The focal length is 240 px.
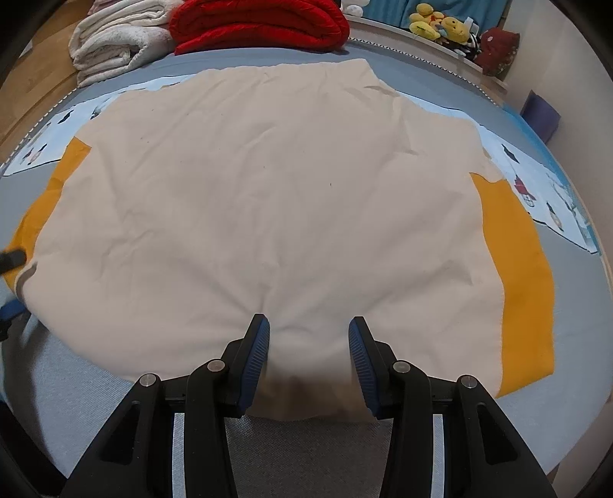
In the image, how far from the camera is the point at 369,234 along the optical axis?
0.155 m

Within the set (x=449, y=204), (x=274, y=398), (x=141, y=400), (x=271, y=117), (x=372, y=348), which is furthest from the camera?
(x=271, y=117)

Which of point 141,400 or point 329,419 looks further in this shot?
point 329,419

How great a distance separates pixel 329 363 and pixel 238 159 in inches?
6.48

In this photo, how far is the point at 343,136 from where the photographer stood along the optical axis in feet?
0.636

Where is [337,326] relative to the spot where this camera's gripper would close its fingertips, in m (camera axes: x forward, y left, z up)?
(0.001, -0.016, -0.002)

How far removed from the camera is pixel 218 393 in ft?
0.219

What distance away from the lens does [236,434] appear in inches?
3.87

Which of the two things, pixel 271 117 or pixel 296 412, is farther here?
pixel 271 117

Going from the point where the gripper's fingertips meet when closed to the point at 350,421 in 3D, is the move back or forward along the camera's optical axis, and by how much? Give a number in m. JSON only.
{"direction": "back", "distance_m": 0.021}

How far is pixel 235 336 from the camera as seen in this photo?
12.1 centimetres

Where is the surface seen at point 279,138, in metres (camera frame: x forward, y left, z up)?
(0.189, 0.025, 0.106)

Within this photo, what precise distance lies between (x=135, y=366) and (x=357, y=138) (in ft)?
0.814

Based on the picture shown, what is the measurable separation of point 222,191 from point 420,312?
6.40 inches

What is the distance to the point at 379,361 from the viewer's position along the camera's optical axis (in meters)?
0.083

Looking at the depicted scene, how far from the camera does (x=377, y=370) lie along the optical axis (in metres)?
0.077

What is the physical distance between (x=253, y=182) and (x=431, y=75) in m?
0.934

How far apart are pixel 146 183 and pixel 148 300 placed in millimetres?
107

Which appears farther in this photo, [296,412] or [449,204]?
[449,204]

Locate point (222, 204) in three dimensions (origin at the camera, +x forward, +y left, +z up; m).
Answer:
(0.159, 0.061, 0.039)

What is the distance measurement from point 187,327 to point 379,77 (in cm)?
62.0

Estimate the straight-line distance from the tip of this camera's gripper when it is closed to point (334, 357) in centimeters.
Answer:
2.4

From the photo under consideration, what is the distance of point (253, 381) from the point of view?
0.275ft

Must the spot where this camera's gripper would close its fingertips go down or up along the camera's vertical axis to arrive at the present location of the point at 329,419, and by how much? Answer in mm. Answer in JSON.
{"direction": "down", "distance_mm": 51}

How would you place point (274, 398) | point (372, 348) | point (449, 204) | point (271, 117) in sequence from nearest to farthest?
point (372, 348) < point (274, 398) < point (449, 204) < point (271, 117)

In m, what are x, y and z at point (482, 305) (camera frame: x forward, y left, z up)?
(0.142, -0.133, -0.035)

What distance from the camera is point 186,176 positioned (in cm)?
16.8
